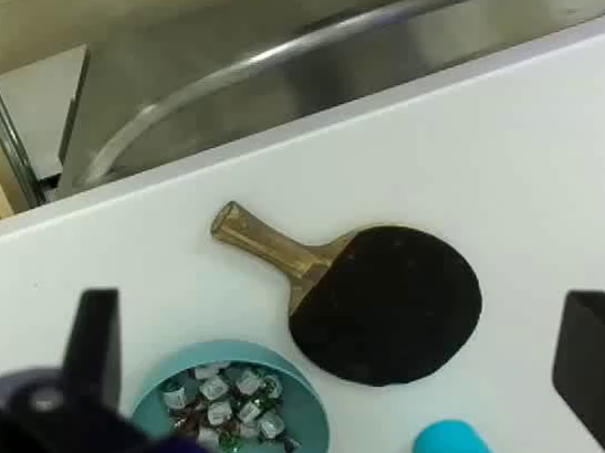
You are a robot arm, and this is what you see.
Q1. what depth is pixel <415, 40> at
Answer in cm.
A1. Approx. 76.7 centimeters

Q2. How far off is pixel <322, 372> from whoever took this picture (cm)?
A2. Approx. 73.9 centimeters

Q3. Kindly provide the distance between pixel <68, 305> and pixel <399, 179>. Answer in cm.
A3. Approx. 29.2 centimeters

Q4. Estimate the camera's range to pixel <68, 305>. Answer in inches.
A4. Approx. 26.1 inches

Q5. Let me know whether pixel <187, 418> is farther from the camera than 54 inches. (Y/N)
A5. N

